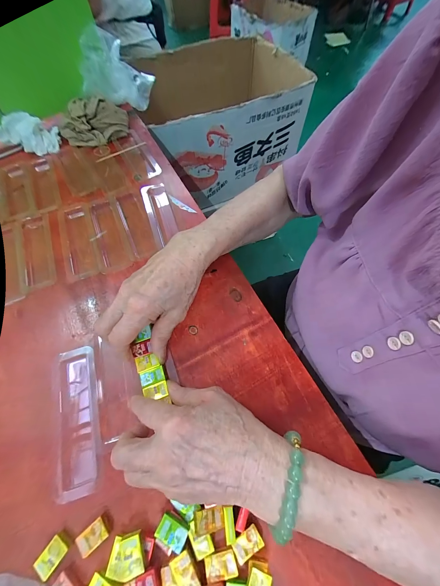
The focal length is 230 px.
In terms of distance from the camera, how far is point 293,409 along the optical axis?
24.3 cm

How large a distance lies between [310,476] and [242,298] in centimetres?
18.7

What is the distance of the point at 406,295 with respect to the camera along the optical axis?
204mm

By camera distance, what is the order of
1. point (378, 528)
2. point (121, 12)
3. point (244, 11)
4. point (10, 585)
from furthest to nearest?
1. point (244, 11)
2. point (121, 12)
3. point (10, 585)
4. point (378, 528)

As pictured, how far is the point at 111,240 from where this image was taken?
33.7 cm

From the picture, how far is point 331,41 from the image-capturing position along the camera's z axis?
1880mm

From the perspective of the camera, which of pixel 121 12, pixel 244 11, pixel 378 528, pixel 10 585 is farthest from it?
pixel 244 11

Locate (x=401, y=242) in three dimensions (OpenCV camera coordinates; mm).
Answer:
(155, -43, 195)

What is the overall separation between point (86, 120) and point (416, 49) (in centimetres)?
48.1

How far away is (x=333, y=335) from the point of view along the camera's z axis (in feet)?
0.923

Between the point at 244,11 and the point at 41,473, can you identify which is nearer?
the point at 41,473

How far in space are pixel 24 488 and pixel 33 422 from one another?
0.057m

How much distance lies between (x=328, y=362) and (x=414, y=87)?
26.5 centimetres

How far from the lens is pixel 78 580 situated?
0.189 meters

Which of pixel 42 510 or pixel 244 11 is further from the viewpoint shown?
pixel 244 11

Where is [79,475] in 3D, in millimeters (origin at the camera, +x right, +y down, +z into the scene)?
(-134, 174, 217)

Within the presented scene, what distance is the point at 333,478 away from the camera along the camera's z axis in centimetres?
15.9

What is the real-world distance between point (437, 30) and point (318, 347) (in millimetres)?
281

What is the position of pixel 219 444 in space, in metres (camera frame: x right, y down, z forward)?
(0.000, 0.111, 0.168)

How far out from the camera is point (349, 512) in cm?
15.0

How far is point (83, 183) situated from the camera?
0.387 m

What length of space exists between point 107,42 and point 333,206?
0.504m

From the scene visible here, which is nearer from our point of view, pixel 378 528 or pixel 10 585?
pixel 378 528
